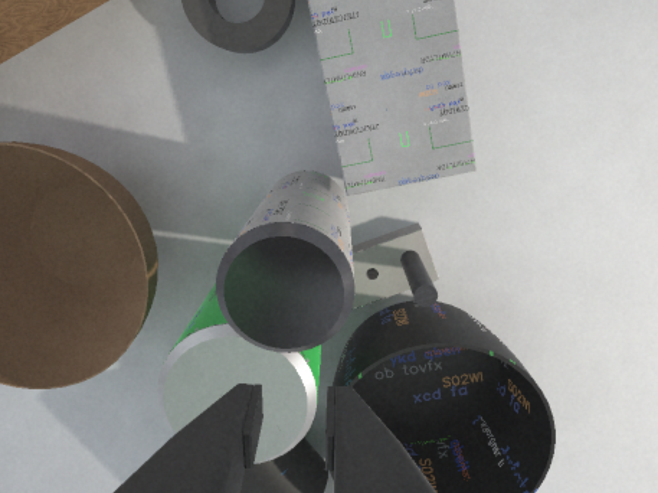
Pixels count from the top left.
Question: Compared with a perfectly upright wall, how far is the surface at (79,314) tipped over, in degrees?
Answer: 38

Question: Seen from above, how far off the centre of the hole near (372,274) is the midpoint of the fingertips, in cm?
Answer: 4.4

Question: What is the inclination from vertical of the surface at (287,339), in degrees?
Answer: 90

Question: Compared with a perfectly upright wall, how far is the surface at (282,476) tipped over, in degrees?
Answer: 50

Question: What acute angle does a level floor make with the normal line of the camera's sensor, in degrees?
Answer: 72

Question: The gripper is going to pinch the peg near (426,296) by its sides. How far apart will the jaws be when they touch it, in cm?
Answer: 1.2

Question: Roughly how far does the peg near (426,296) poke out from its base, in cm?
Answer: 5.6

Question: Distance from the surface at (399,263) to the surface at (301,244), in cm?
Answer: 13.8

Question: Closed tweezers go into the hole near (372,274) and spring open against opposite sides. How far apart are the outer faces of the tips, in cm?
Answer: 0.8

